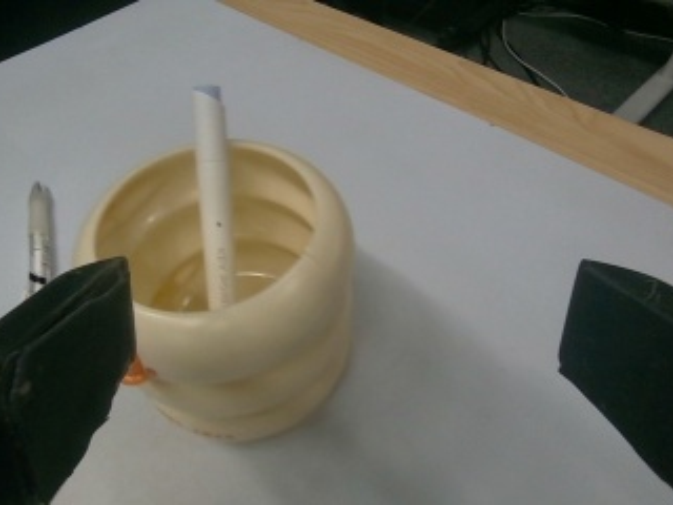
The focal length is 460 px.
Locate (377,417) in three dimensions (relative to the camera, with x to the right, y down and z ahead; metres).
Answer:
(0.018, 0.076, 0.212)

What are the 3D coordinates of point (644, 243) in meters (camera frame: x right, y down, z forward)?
(0.176, -0.005, 0.276)

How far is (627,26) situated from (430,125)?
1.693m

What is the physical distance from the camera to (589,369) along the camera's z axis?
0.277 ft

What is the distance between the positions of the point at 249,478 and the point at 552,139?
0.324m

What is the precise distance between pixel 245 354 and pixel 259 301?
0.056 ft

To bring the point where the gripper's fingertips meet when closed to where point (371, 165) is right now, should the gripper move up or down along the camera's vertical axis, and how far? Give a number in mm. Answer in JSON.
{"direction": "up", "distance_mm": 69}

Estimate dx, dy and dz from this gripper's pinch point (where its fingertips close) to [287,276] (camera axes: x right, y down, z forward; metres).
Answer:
(-0.015, -0.001, 0.029)

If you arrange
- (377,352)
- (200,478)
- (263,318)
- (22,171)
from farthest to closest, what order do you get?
1. (22,171)
2. (377,352)
3. (200,478)
4. (263,318)

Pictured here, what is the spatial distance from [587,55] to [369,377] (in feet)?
5.634

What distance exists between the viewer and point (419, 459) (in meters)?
0.202

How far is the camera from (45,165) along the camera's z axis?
32.2cm

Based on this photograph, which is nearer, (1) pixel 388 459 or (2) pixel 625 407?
(2) pixel 625 407

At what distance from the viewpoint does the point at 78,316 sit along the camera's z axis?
0.217ft

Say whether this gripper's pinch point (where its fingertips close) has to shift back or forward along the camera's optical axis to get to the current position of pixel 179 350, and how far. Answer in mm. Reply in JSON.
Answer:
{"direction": "forward", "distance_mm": 20}

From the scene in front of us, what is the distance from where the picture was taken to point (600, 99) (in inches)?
55.97

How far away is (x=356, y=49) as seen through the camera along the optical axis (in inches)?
17.72

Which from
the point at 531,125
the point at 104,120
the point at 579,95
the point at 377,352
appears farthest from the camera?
the point at 579,95

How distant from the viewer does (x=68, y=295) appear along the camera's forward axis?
68 mm

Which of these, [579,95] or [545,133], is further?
[579,95]

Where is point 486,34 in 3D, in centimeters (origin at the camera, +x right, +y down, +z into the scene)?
(52.2, -76.3, 164.0)

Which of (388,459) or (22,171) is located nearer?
(388,459)

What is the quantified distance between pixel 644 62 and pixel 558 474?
5.726 feet

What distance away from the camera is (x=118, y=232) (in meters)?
0.169

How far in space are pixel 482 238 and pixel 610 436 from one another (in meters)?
0.117

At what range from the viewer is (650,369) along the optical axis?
2.91 inches

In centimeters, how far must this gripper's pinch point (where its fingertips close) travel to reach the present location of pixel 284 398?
7.8
